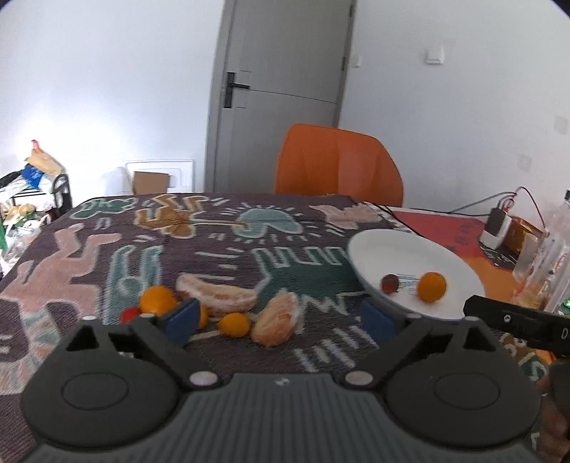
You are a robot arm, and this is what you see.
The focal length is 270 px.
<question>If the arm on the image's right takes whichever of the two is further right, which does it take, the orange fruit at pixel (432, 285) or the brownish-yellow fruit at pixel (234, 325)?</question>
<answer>the orange fruit</answer>
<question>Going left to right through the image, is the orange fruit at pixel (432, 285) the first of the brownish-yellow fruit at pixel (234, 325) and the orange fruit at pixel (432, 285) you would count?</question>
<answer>no</answer>
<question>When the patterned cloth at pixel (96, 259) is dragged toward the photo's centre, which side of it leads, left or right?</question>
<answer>right</answer>
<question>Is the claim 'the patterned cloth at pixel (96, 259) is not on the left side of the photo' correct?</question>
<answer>no</answer>
